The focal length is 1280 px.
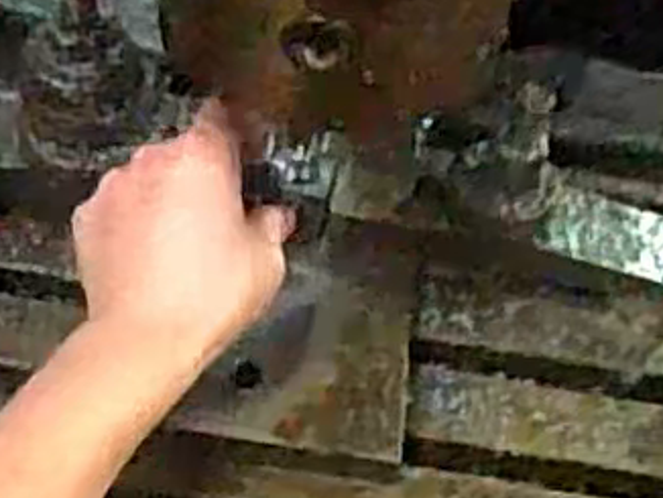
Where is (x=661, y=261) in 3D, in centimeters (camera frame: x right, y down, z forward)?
(13.7, 0.6, 55.5)

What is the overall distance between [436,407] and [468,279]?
0.211ft

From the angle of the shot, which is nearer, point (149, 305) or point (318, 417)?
point (149, 305)

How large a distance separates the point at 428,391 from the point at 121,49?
18.9 cm

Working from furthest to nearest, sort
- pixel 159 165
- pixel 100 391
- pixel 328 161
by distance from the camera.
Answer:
pixel 328 161, pixel 159 165, pixel 100 391

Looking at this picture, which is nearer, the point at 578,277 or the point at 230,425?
the point at 230,425

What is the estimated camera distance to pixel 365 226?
56.2cm

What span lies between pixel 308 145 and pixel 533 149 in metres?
0.092

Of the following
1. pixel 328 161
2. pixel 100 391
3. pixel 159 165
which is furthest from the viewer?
pixel 328 161

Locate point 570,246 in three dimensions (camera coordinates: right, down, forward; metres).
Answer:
(0.098, 0.000, 0.545)

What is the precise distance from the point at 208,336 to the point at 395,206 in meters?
0.134

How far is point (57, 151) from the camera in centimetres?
51.2

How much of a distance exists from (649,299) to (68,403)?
285 millimetres

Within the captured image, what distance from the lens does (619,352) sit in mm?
568

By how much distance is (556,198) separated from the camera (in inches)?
21.73

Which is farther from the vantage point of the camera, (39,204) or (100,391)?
(39,204)

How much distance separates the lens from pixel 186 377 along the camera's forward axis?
17.41 inches

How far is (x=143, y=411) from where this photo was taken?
0.420 metres

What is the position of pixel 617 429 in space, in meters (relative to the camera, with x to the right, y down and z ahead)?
(0.119, 0.076, 0.549)

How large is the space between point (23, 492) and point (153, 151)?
15.8cm

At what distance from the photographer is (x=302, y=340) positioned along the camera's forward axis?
0.528 metres

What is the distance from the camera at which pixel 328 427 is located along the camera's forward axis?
0.502 meters

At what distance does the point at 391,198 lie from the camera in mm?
557
